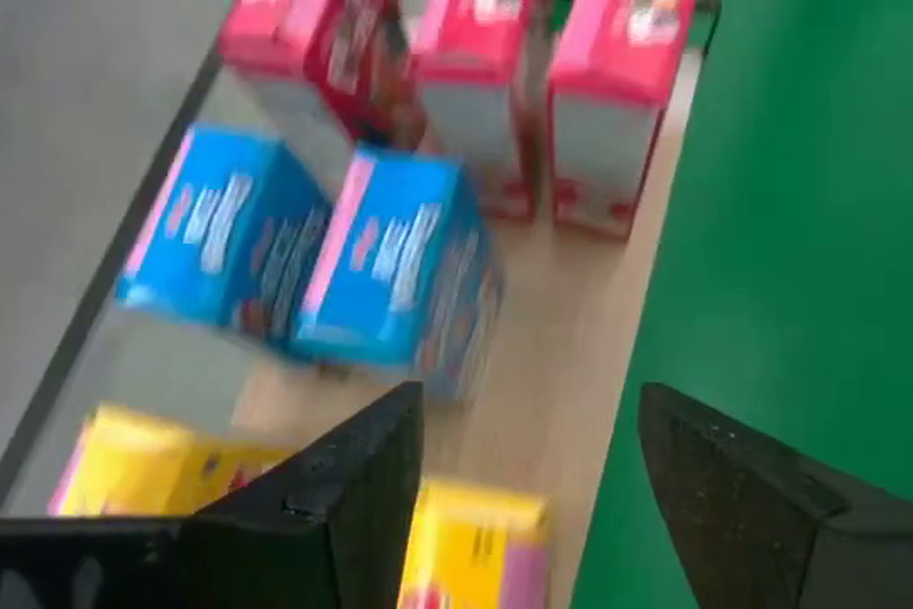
The blue cereal box located at (401,303) vs the red box located at (315,51), closer to tool tip? The blue cereal box
how much further forward from fingertips to the yellow cereal box located at (149,467) 41 mm
Which way to the yellow cereal box located at (149,467) from the tool tip, left or right? Left
